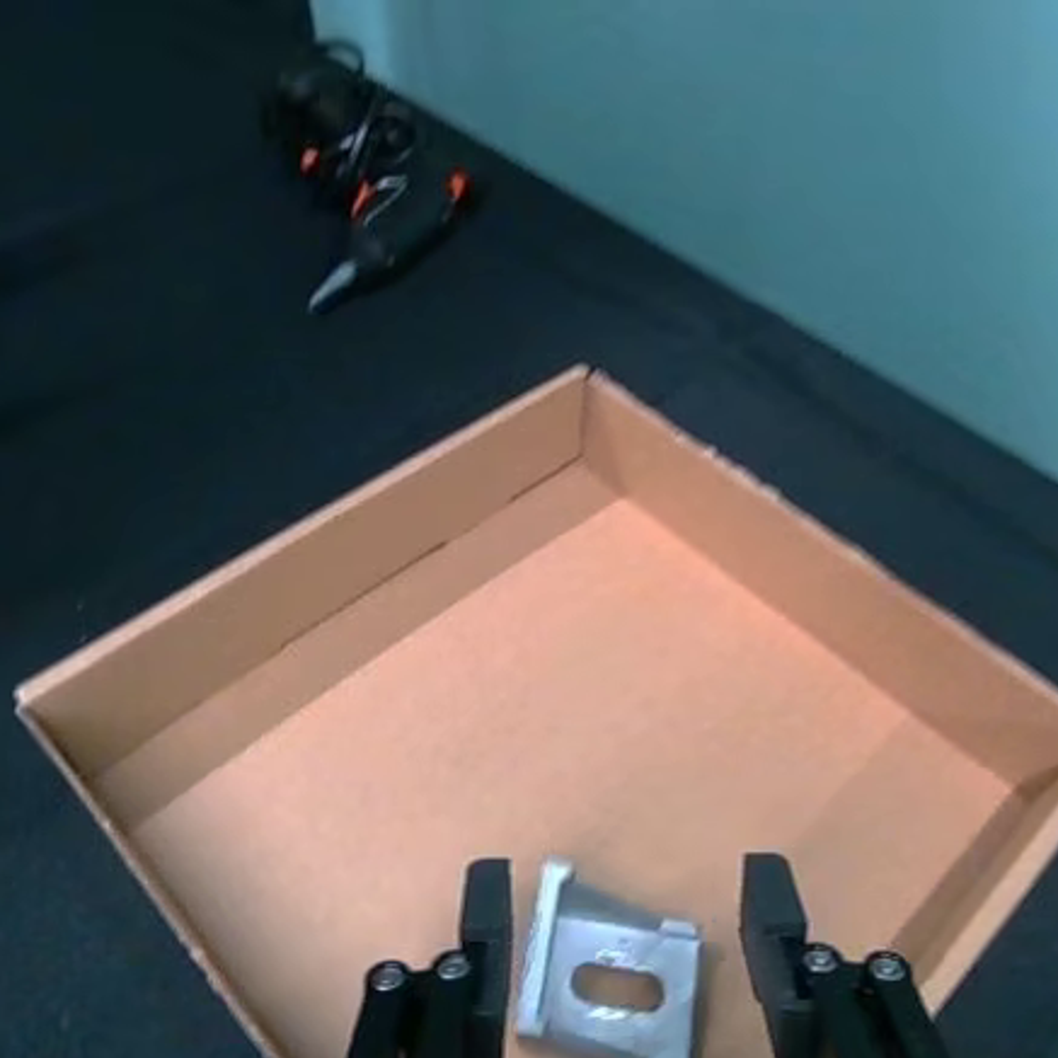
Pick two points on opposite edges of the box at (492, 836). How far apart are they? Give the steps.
Physical size: about 20.9 cm
Edges: (234, 1009), (886, 574)
Size in the image = sqrt((886 - 234)^2 + (1009 - 574)^2) = 784 px
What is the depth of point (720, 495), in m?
0.309
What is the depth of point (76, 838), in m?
0.252
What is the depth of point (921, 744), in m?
0.286
